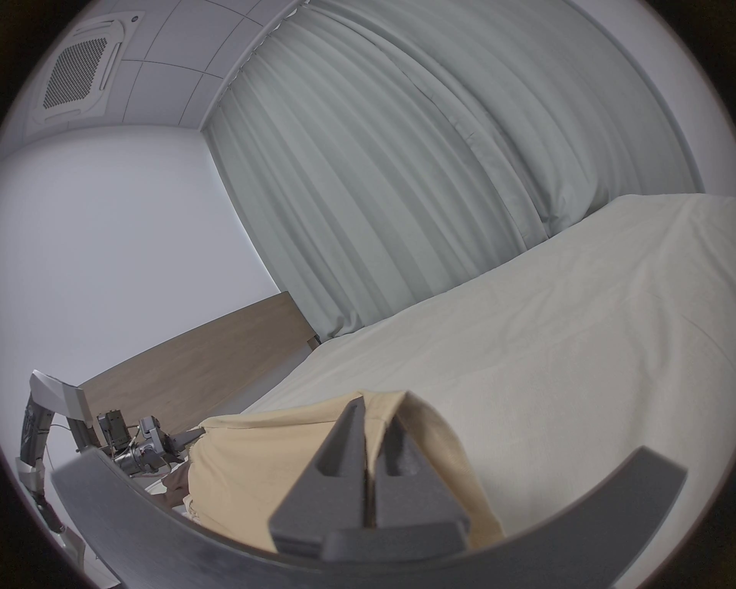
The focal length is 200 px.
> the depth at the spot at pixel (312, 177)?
1031 mm
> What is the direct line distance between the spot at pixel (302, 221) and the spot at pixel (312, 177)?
280 mm
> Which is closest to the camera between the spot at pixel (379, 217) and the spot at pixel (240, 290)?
the spot at pixel (379, 217)
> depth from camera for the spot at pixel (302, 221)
1173 mm
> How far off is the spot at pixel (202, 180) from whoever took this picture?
1204 mm
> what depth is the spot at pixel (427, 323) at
680 mm
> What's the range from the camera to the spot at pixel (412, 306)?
1027 mm
